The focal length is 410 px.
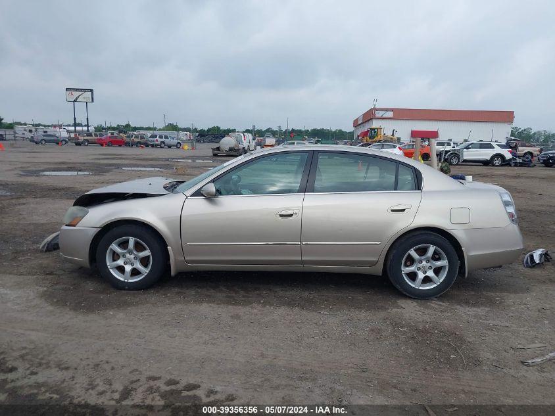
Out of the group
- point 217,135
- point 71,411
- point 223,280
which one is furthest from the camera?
point 217,135

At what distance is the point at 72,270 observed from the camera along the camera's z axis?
4.81 m

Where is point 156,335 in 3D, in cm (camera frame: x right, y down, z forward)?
(-99, 105, 336)

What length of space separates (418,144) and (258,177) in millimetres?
4540

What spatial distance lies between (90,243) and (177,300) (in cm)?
111

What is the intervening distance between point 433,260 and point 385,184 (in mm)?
902

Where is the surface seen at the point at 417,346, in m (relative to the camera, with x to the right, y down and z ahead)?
(1.11, 1.10, 3.26)

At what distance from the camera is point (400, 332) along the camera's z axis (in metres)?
3.48

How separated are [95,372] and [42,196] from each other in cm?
829

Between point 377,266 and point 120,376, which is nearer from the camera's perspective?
point 120,376

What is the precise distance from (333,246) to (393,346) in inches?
45.4

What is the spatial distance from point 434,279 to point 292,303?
4.79 ft

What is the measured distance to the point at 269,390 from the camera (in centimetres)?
268

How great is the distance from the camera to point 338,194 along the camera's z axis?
4.15 m

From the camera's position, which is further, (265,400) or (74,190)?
(74,190)

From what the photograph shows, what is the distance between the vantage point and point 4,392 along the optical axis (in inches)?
102

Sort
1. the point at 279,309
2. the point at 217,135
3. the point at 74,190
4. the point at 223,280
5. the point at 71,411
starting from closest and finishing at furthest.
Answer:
the point at 71,411, the point at 279,309, the point at 223,280, the point at 74,190, the point at 217,135

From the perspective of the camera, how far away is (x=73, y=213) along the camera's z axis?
4334mm

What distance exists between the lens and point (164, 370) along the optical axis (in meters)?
2.87

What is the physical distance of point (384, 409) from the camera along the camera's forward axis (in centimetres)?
251

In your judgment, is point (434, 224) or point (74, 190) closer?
point (434, 224)

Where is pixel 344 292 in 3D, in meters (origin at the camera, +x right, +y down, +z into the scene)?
(0.71, 0.89, 4.34)

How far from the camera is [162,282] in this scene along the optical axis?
4.49 m
